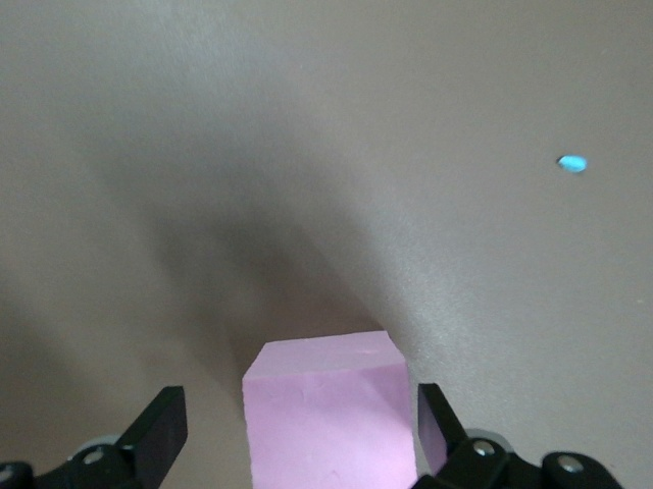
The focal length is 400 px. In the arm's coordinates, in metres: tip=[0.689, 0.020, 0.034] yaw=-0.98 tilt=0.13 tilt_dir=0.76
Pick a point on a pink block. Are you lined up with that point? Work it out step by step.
Pink block: at (329, 409)
Going straight down, the gripper lands at: (302, 389)
Offset right in the picture ≈ 0.011 m
Offset up in the picture ≈ 0.001 m
Picture right, in the arm's axes = (cos(yaw), sin(yaw)) = (cos(-0.98), sin(-0.98)) = (0.557, -0.830)
Picture up, in the arm's axes = (-sin(yaw), cos(yaw)) = (0.830, 0.557)
Move = offset right × picture right + offset up × picture up = 0.011 × (0.557, -0.830) + 0.001 × (0.830, 0.557) = (0.007, -0.009) m
New position = tip + move = (0.689, 0.020) + (0.007, -0.009) = (0.696, 0.011) m
Length of the move = √(0.007² + (-0.009)²) = 0.011 m
Lined up (within 0.02 m)? 0.011 < 0.02, so yes
